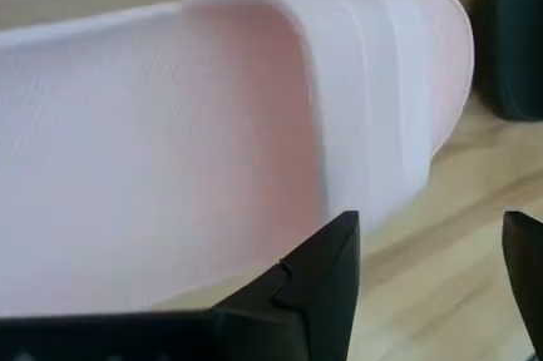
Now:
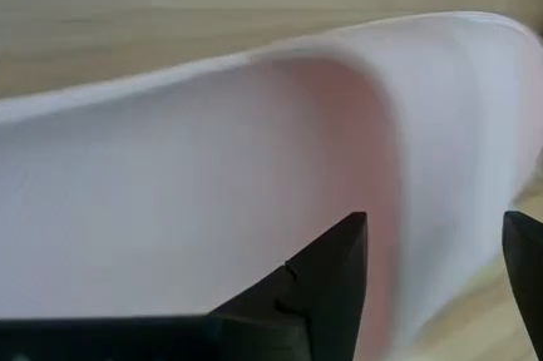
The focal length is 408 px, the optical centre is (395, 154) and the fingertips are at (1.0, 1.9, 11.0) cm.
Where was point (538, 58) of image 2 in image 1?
[452, 14]
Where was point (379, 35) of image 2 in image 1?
out of view
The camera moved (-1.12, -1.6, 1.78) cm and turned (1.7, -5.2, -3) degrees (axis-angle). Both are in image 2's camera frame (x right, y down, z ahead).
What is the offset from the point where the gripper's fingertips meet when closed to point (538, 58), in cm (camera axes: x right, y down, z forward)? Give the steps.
Match in image 1: (452, 14)
Lens distortion: small
Corrected for the turn = (452, 14) rotated by (-1.7, 5.2, 3) degrees = (497, 29)
Disparity in x = 497 - 538 = -41 px
Pixels from centre = 497 - 395 = 102 px
Depth = (focal length · move right - pixels from centre · move ahead) / disparity = (408 · (-1.12) - 102 · 1.78) / (-41) = (-456.96 - 181.56) / (-41) = -638.52 / (-41) = 15.6 cm
Right of the camera = (x - centre x) · depth / focal length = (538 - 395) · 15.6 / 408 = 5.5 cm
Down from the camera = (y - centre y) · depth / focal length = (58 - 154) · 15.6 / 408 = -3.7 cm
Offset = (right, down, depth) - fingertips = (5.5, -3.7, 15.6) - (1.0, 1.9, 11.0) = (4.5, -5.6, 4.6) cm
Between the fingers? no
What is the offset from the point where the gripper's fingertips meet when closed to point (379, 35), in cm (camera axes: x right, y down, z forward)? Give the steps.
Match in image 1: out of view, so can't triangulate
Estimated depth ≈ 10.1 cm
Right of the camera = (x - centre x) · depth / focal length = (379 - 395) · 10.1 / 408 = -0.4 cm
Down from the camera = (y - centre y) · depth / focal length = (35 - 154) · 10.1 / 408 = -2.9 cm
Offset = (right, down, depth) - fingertips = (-0.4, -2.9, 10.1) - (1.0, 1.9, 11.0) = (-1.4, -4.8, -0.9) cm
Between the fingers? no
